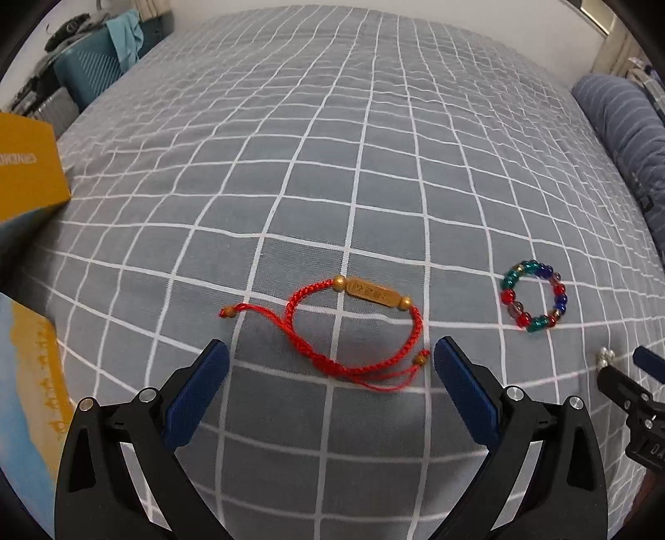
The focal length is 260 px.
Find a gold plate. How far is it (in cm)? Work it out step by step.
Pixel: (363, 289)
Endpoints: (346, 283), (400, 301)
Size in pixels = √((400 − 346)² + (301 − 283)²) = 57 px
Physical size ≈ 3.0 cm
Distance from the camera = focal length × physical size ÷ size in pixels = 260 × 3.0 ÷ 57 = 13.7 cm
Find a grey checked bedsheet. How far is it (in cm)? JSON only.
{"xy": [278, 150], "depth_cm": 18.9}
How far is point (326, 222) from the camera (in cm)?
15.4
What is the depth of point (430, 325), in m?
0.126
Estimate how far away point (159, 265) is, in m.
0.136
